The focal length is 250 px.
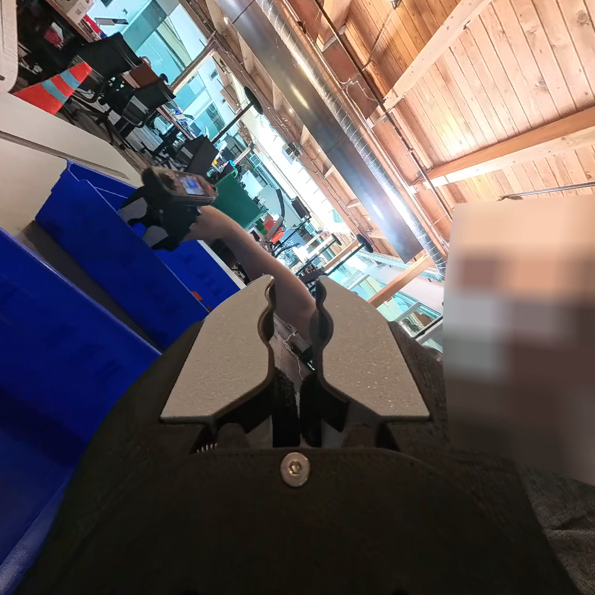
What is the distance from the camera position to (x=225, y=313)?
99mm

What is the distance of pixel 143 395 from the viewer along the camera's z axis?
0.068 meters

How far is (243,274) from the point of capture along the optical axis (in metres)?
2.449

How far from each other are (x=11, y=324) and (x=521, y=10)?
3.406 m

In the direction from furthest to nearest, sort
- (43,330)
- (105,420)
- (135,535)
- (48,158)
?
(48,158), (43,330), (105,420), (135,535)

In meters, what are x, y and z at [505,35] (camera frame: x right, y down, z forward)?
(1.740, -2.194, 2.090)

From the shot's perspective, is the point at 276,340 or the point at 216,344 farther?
the point at 276,340

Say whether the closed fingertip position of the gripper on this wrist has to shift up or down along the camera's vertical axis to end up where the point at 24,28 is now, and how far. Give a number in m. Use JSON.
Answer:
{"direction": "up", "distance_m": 2.082}

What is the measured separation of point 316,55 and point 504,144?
8.792 ft

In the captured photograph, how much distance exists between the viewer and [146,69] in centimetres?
310.1

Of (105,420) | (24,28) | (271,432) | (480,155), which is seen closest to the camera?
(105,420)

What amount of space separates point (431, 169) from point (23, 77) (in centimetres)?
479.1

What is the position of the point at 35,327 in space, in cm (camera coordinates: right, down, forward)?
(-20.8, 2.4, 19.8)

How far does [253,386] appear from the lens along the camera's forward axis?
0.070 metres

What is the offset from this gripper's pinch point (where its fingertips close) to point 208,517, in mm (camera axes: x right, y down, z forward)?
(-15, 48, -100)

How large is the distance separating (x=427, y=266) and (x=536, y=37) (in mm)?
2936

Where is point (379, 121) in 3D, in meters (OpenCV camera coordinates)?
(1.157, -2.486, 3.523)

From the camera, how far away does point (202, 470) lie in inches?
1.94

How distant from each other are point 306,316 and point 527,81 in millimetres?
3223

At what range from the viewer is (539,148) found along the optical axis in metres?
2.127

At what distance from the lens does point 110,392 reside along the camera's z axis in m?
0.221

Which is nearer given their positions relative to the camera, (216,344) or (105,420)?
(105,420)

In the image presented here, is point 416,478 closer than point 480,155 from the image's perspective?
Yes

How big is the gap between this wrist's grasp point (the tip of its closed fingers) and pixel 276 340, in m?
3.142

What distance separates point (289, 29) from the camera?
3.220 metres

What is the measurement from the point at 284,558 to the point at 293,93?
16.517 feet

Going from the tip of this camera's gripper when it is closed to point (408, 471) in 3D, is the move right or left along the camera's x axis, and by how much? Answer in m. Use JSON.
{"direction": "right", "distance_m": 0.023}
